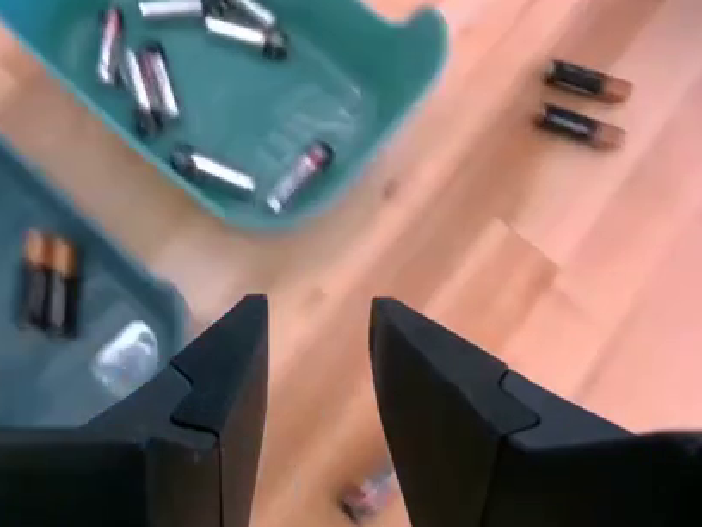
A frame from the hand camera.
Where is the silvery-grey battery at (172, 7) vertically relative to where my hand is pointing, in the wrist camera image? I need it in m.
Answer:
0.066 up
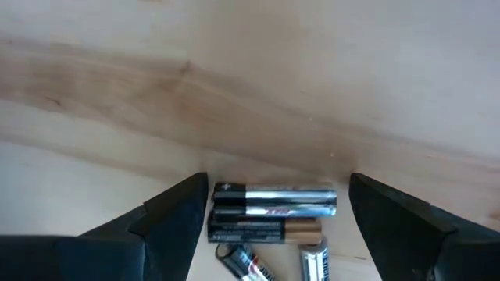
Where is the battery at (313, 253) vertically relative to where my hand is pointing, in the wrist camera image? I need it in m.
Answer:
0.031 down
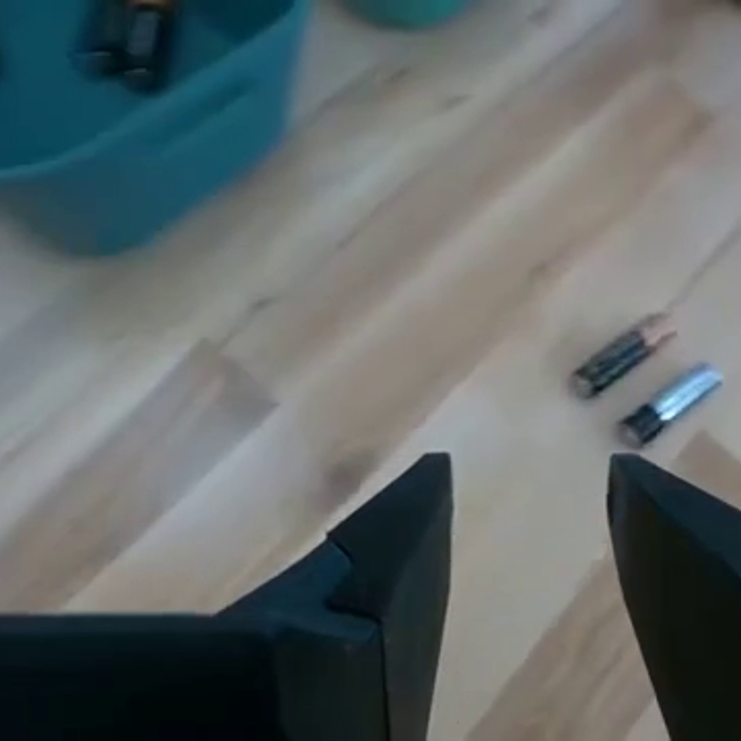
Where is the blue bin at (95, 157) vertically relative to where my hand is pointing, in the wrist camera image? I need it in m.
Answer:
0.050 up
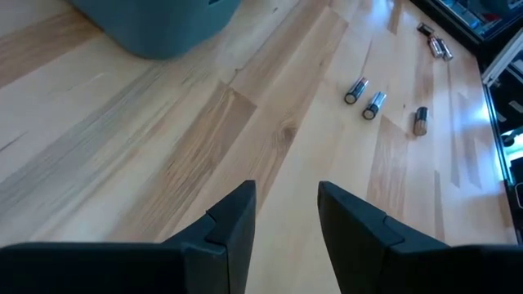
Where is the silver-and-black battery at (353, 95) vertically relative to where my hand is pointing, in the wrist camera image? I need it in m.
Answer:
0.011 up
